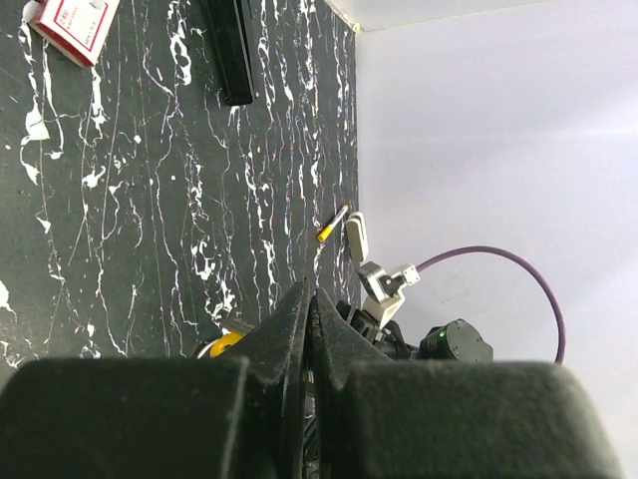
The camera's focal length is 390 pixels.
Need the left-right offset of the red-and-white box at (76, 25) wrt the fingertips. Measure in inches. 6.1in left
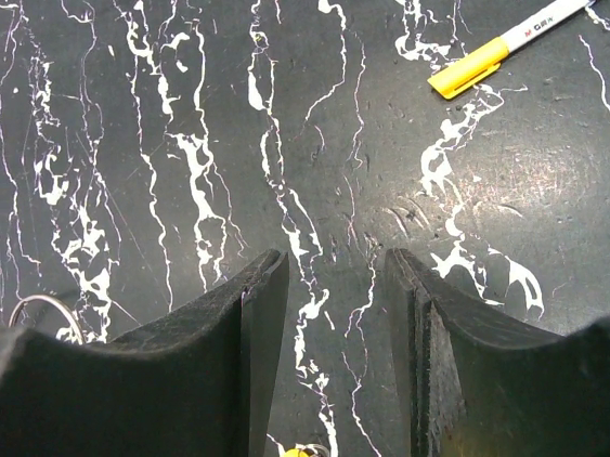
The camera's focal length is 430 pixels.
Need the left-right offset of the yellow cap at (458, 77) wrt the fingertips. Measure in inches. 2.7in right
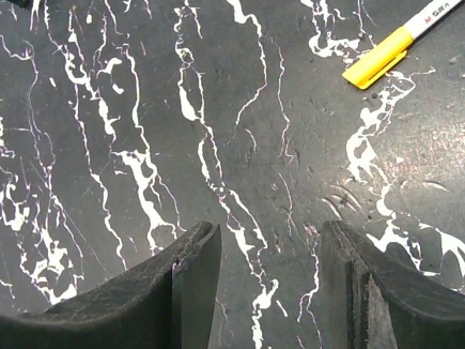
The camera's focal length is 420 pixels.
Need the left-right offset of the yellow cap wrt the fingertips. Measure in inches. 2.8in right
